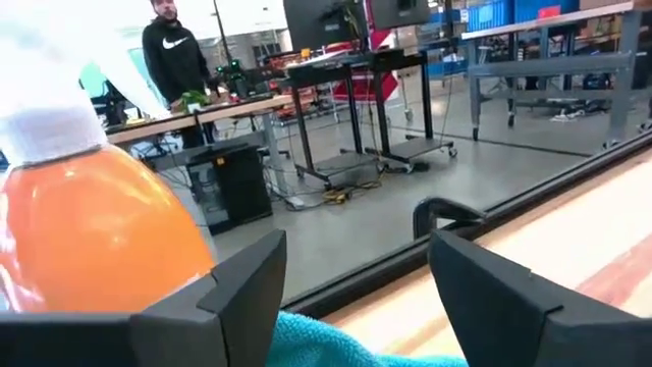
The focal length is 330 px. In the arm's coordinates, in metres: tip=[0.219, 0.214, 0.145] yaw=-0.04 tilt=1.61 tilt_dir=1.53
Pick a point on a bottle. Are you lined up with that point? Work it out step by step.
Bottle: pixel (93, 234)
Going straight down, the gripper lands: below the picture
Gap right in the picture ~ -0.098 m
Gap up in the picture ~ 0.013 m
Picture right, in the arm's axes = (cos(yaw), sin(yaw)) = (cos(-0.04), sin(-0.04)) = (0.999, -0.040)
Picture up, in the arm's axes = (-sin(yaw), cos(yaw)) = (0.040, 0.999)
Move = gap right * picture right + gap up * picture up = -0.098 * (0.999, -0.040) + 0.013 * (0.040, 0.999) = (-0.097, 0.017) m
Target = tip + move = (0.219, 0.214) + (-0.097, 0.017) = (0.122, 0.231) m
Distance to move = sqrt((-0.097)**2 + 0.017**2) = 0.098 m
Lined up (within 0.02 m)? 0.098 >= 0.02, so no
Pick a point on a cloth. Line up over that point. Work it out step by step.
Cloth: pixel (336, 350)
Going straight down, the gripper lands: below the picture
Gap right in the picture ~ -0.014 m
Gap up in the picture ~ 0.018 m
Picture right, in the arm's axes = (cos(yaw), sin(yaw)) = (cos(-0.04), sin(-0.04)) = (0.999, -0.040)
Picture up, in the arm's axes = (-sin(yaw), cos(yaw)) = (0.040, 0.999)
Move = gap right * picture right + gap up * picture up = -0.014 * (0.999, -0.040) + 0.018 * (0.040, 0.999) = (-0.013, 0.019) m
Target = tip + move = (0.219, 0.214) + (-0.013, 0.019) = (0.206, 0.233) m
Distance to move = sqrt((-0.013)**2 + 0.019**2) = 0.023 m
Lined up to begin with (within 0.02 m)? 0.023 >= 0.02, so no
